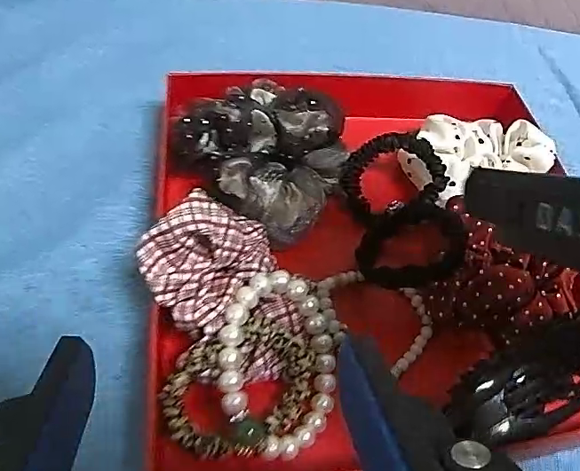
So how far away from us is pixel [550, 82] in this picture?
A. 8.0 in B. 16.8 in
B. 16.8 in
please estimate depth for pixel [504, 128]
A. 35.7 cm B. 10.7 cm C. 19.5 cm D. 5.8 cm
A. 35.7 cm
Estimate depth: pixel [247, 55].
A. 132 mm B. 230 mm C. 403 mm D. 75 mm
C. 403 mm
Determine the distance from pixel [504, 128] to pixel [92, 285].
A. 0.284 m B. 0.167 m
A. 0.284 m
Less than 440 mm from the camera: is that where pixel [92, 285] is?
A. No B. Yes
B. Yes
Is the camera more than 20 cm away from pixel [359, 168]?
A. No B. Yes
B. Yes
